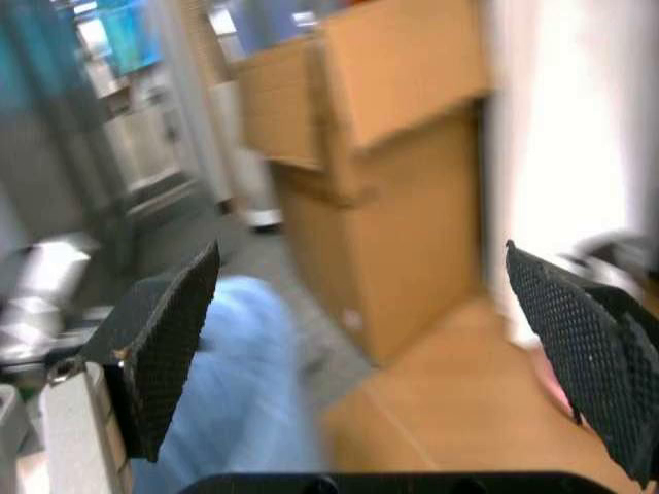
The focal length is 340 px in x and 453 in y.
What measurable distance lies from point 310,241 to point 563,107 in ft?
1.694

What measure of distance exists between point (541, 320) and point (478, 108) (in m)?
0.770

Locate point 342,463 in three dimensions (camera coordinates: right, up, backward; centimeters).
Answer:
(3.0, -29.5, -62.0)

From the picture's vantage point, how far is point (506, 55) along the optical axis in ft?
1.771

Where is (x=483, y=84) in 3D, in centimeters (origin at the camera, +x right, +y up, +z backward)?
(31.6, 25.0, -66.6)

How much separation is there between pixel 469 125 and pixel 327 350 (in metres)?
0.523

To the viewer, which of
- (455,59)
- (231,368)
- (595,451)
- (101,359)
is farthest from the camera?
(455,59)

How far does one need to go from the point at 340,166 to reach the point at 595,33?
42.2cm

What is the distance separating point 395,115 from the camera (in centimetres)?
59.6

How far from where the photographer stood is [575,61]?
1.689 ft

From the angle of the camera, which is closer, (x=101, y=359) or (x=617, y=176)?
(x=101, y=359)

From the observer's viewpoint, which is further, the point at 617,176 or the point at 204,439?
the point at 617,176

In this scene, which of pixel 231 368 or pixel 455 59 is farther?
pixel 455 59

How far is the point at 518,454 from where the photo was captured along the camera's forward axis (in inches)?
21.04

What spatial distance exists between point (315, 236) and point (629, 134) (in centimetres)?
59.6

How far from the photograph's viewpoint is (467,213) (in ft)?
2.721

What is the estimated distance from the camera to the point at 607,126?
551 mm

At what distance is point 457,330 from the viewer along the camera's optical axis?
766 millimetres

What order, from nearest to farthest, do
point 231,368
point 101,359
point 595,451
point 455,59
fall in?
point 101,359 < point 231,368 < point 595,451 < point 455,59

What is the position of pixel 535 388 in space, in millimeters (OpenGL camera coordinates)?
(385, -188, -608)

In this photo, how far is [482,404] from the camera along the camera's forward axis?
0.616m

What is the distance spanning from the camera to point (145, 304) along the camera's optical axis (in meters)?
0.085

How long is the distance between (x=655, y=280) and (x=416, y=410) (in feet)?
1.725
